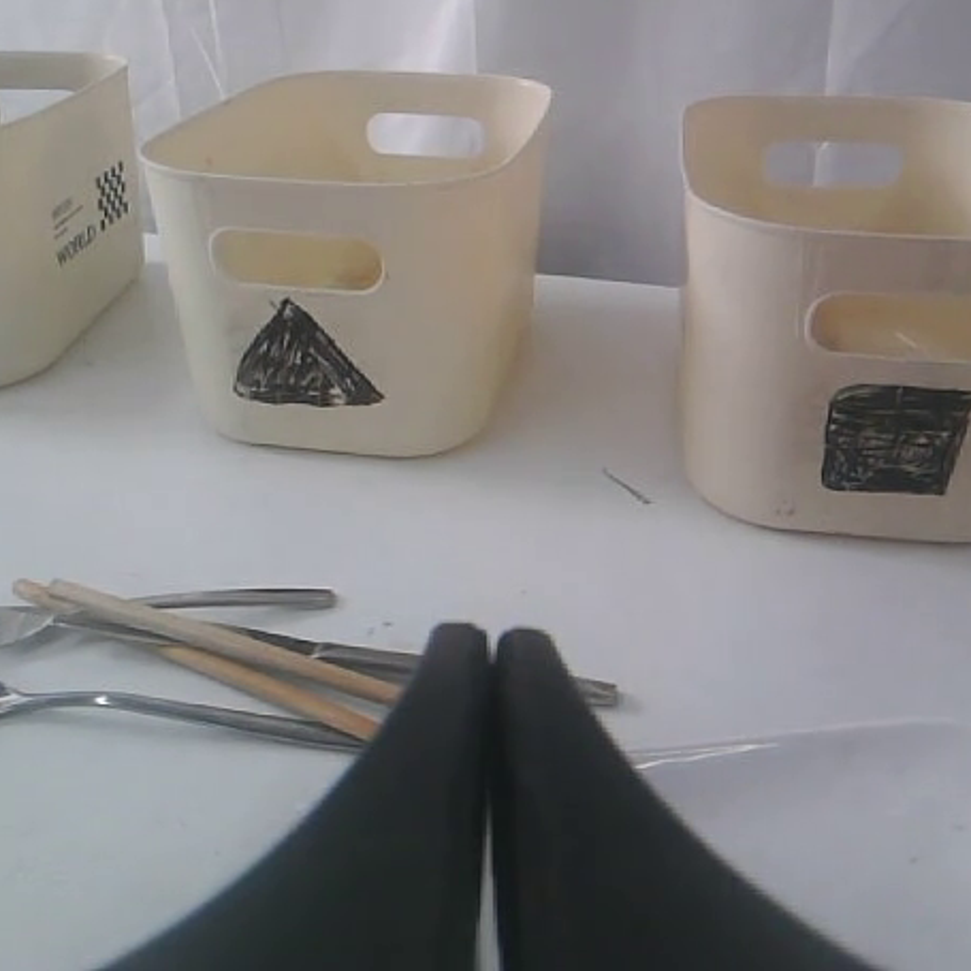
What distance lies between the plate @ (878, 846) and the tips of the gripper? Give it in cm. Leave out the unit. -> 25.3
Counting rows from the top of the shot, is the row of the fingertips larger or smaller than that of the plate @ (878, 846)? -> smaller
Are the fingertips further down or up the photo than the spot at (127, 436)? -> down
